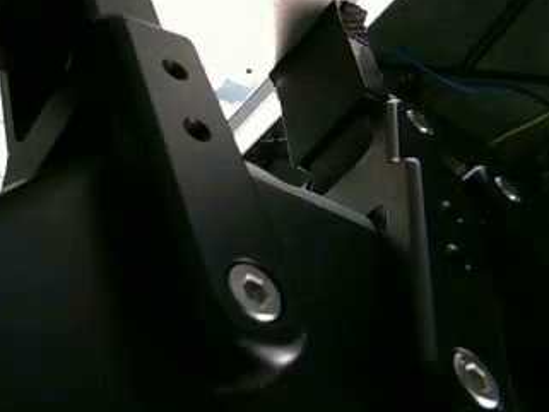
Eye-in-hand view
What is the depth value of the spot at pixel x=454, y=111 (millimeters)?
1415

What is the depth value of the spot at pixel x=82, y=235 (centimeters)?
7.3

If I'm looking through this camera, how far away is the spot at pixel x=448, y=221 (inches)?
4.2

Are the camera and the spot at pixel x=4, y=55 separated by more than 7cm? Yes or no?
Yes.

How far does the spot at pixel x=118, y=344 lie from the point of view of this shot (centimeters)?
6.7

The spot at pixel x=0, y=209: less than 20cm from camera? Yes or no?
Yes.

